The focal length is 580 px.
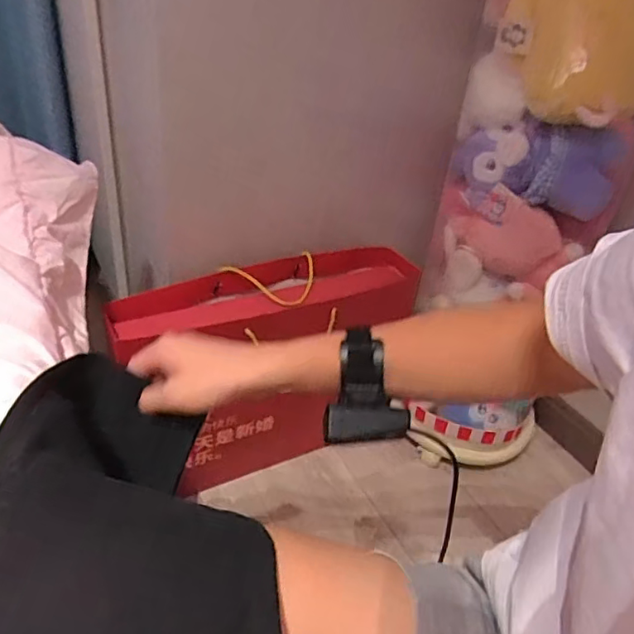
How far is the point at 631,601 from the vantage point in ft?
0.897

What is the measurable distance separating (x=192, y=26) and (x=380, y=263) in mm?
465

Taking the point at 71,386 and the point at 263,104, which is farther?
the point at 263,104

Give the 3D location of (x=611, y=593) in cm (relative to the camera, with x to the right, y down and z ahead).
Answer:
(14.5, 13.6, 28.4)

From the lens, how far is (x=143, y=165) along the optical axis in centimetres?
99.7

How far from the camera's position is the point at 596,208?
31.58 inches

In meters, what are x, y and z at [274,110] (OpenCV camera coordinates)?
(-0.071, -0.342, 0.952)

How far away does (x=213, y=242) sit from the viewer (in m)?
1.183

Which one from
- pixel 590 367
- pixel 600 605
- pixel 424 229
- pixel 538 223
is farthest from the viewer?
pixel 424 229

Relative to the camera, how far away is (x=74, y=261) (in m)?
0.705

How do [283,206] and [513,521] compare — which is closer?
[513,521]

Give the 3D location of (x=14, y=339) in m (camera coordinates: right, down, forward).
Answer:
(-0.258, 0.019, 0.490)

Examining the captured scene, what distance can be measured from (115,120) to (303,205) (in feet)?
1.233

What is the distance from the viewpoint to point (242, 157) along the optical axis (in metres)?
1.050

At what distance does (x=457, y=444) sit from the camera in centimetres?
108.4

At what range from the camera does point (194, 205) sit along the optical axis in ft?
3.664

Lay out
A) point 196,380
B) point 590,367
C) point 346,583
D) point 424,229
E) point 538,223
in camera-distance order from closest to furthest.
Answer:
point 590,367 → point 346,583 → point 196,380 → point 538,223 → point 424,229

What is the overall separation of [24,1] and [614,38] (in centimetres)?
110.2

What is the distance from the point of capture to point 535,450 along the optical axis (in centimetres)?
111.3

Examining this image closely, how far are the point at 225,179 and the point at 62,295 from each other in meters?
0.511

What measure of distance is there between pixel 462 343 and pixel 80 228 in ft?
1.617

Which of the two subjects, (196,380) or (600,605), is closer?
(600,605)

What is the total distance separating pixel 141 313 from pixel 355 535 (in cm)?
50.8
